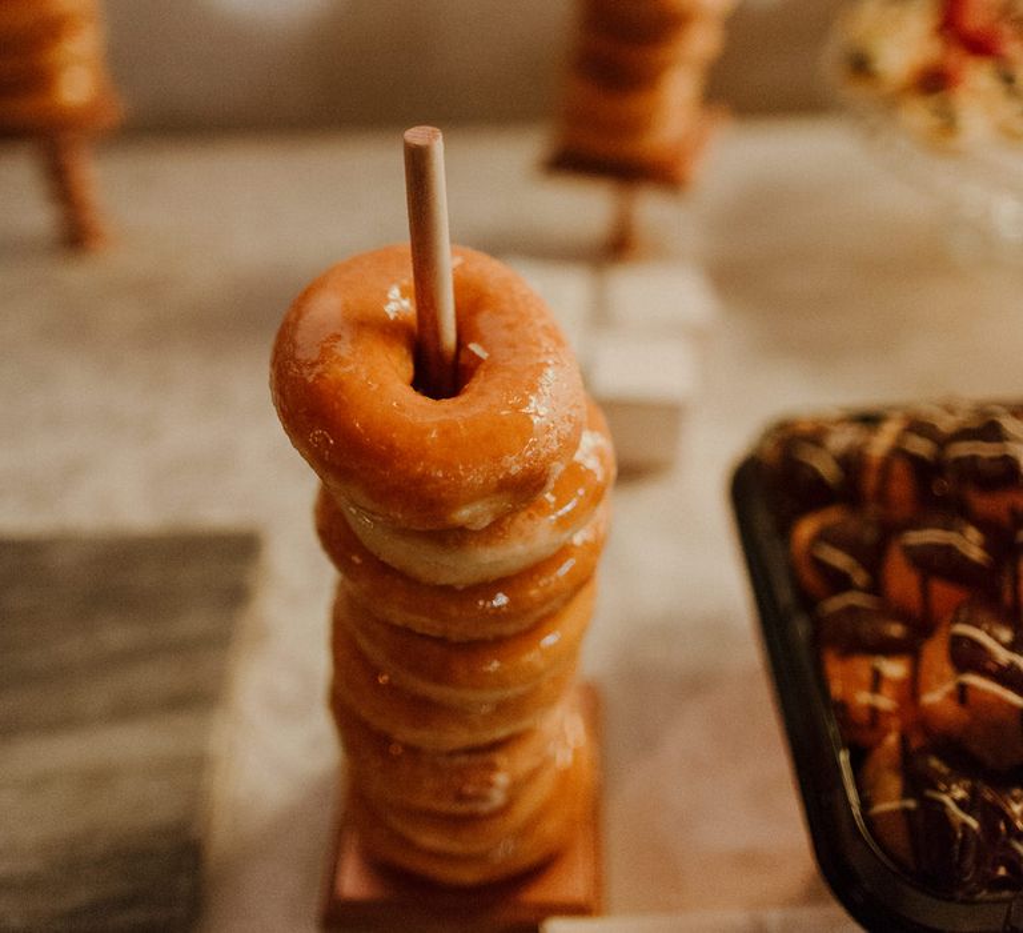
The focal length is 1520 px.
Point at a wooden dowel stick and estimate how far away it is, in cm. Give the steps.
Location: (432, 260)
Opposite edges: (421, 127), (440, 396)
Span in pixels = √((440 − 421)² + (396 − 127)²) = 270 px
Real span ≈ 7.4 cm
Depth = focal length × real span ÷ span in pixels = 1520 × 7.4 ÷ 270 = 41.7 cm
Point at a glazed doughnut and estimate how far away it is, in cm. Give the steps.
Location: (412, 425)
Opposite edges: (276, 345), (577, 441)
Span in pixels = √((577 − 276)² + (441 − 345)²) = 316 px
Real span ≈ 8.8 cm
Depth = focal length × real span ÷ span in pixels = 1520 × 8.8 ÷ 316 = 42.3 cm
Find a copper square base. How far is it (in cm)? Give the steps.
Location: (466, 907)
Opposite edges: (323, 915), (600, 853)
Span in pixels = √((600 − 323)² + (915 − 853)²) = 284 px
Real span ≈ 10.4 cm
Depth = focal length × real span ÷ span in pixels = 1520 × 10.4 ÷ 284 = 55.7 cm
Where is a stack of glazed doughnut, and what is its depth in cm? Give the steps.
Location: (452, 561)
Opposite edges: (404, 247), (489, 881)
Span in pixels = √((489 − 404)² + (881 − 247)²) = 640 px
Real span ≈ 19.4 cm
Depth = focal length × real span ÷ span in pixels = 1520 × 19.4 ÷ 640 = 46.1 cm
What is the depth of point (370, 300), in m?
0.438
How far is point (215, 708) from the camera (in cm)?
63.5
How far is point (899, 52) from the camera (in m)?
0.777
